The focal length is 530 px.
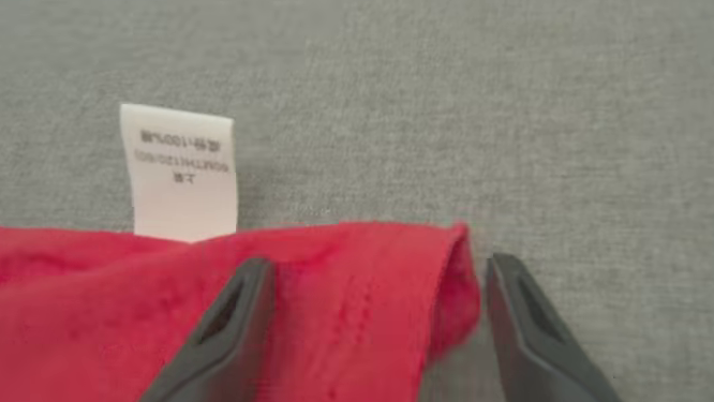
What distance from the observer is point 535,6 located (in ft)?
0.48

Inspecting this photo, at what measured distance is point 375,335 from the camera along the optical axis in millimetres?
88

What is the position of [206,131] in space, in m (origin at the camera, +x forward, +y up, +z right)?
(0.112, 0.015, -0.031)

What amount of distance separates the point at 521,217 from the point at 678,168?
3.3 centimetres

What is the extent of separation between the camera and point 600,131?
0.384ft

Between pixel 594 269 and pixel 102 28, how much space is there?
0.19 metres

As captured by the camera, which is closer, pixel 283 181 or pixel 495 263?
pixel 495 263

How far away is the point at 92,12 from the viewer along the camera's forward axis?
0.695ft

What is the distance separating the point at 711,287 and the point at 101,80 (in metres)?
0.18

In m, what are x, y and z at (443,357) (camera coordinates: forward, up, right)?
(0.099, -0.030, 0.016)

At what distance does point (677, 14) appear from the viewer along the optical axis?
131 millimetres

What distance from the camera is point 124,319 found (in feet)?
0.37

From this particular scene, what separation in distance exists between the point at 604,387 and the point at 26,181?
6.41 inches

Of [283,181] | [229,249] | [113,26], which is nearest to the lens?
[229,249]

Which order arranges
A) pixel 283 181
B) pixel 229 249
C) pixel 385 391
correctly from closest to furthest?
pixel 385 391
pixel 229 249
pixel 283 181

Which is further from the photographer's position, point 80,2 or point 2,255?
point 80,2

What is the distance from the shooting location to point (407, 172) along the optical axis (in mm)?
125

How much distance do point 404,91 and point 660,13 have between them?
6.8 cm

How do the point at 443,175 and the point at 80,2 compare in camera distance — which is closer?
the point at 443,175

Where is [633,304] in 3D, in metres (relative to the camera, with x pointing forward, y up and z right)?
(0.094, -0.019, 0.051)

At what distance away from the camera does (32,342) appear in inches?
4.47

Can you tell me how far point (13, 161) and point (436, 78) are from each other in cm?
13.3

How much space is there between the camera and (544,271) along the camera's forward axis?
0.10 meters
